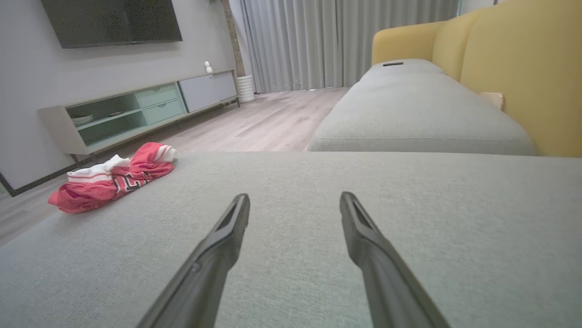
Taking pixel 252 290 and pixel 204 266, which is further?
pixel 252 290

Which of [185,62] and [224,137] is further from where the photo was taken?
[185,62]

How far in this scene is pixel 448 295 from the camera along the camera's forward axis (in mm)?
167

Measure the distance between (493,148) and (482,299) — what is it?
0.498 m

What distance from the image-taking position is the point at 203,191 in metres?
0.363

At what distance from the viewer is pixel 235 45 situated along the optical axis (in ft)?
10.526

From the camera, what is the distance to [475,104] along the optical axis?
656mm

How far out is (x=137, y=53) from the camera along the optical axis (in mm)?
2194

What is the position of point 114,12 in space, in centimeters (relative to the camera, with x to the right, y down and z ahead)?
(-156.5, -150.5, 187.9)

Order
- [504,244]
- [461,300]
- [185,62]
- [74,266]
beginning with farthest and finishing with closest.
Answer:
1. [185,62]
2. [74,266]
3. [504,244]
4. [461,300]

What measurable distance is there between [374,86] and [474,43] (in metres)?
0.589

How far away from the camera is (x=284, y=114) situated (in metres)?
2.455

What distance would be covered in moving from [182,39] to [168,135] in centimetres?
121.2

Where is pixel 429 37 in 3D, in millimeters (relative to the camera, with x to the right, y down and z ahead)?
(1391, -1458, 2188)

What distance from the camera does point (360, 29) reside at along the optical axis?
3141mm

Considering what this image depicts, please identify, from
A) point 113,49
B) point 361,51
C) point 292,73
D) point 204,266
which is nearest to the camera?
point 204,266

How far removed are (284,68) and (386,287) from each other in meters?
4.214

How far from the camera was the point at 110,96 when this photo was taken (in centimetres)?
174.1

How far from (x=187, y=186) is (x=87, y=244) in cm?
15.8

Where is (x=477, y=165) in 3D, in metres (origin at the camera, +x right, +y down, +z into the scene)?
(0.272, -0.025, 0.321)

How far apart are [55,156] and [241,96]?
2.321m

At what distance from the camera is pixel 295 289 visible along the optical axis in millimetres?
193

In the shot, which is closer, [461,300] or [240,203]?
[240,203]
